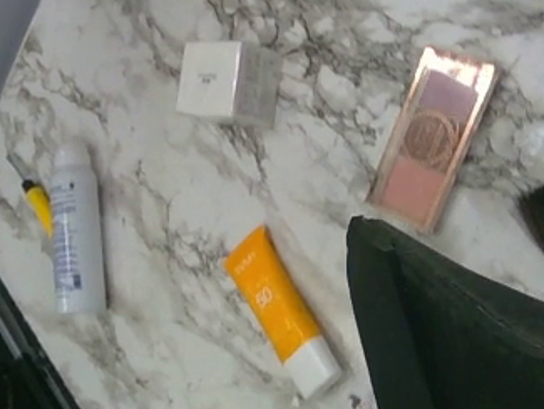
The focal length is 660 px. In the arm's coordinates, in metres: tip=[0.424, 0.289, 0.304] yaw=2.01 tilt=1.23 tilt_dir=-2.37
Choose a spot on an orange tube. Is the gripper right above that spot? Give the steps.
Orange tube: at (280, 307)
Where the gripper would land: (534, 266)
Offset right in the picture: about -0.157 m
Offset up in the picture: about -0.020 m
Picture right, in the arm's axes = (cos(yaw), sin(yaw)) = (cos(2.01), sin(2.01)) = (-0.425, 0.905)
Picture up, in the arm's axes = (-sin(yaw), cos(yaw)) = (-0.905, -0.425)
Move = offset right * picture right + offset up * picture up = -0.157 * (-0.425, 0.905) + (-0.020) * (-0.905, -0.425) = (0.085, -0.134) m
Target = tip + move = (0.424, 0.289) + (0.085, -0.134) = (0.509, 0.155) m
Distance to move = sqrt(0.085^2 + (-0.134)^2) = 0.159 m
Lined up (within 0.02 m)? 0.159 >= 0.02, so no
